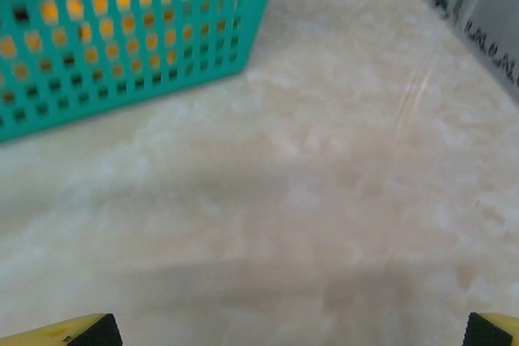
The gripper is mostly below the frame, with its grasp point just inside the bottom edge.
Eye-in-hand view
Query: I'm teleoperating. How do I nudge the gripper in its own frame to get to the basket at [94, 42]? [centimeters] No need to be exact. Reply in plain English.
Result: Move 10 cm left, 6 cm up and 13 cm forward.
